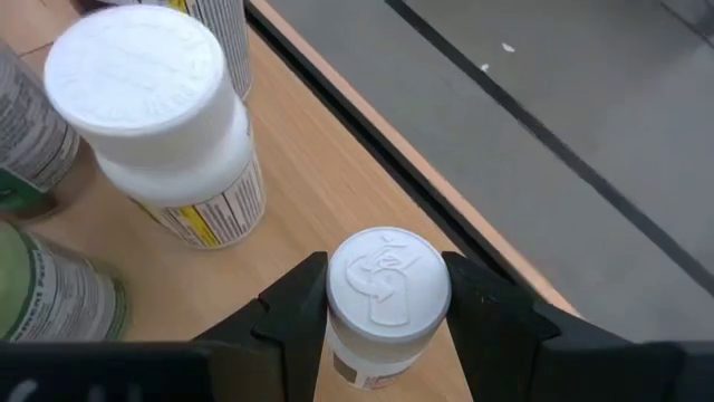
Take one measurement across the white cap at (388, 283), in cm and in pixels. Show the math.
Actual size ~ 3.1 cm
Edge pixels: (388, 227), (388, 342)
Size in pixels = 342 - 227 = 115 px
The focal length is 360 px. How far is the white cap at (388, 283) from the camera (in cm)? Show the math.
Distance from the camera = focal length * actual size / size in pixels = 360 * 3.1 / 115 = 9.7 cm
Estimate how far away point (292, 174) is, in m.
0.189
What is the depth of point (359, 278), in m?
0.094
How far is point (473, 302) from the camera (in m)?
0.083
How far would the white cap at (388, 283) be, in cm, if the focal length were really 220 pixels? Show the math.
Distance from the camera = focal length * actual size / size in pixels = 220 * 3.1 / 115 = 5.9 cm
